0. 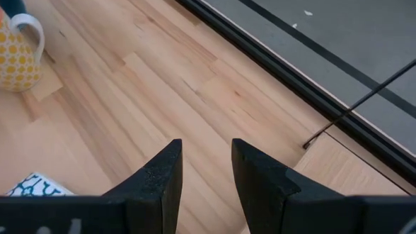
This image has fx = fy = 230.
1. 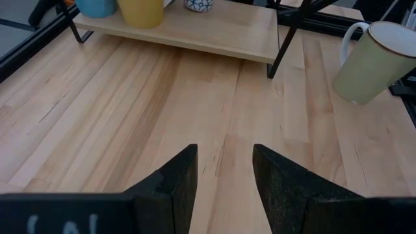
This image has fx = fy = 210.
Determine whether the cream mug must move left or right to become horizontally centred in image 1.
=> Left
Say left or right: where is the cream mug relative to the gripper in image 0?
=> Left
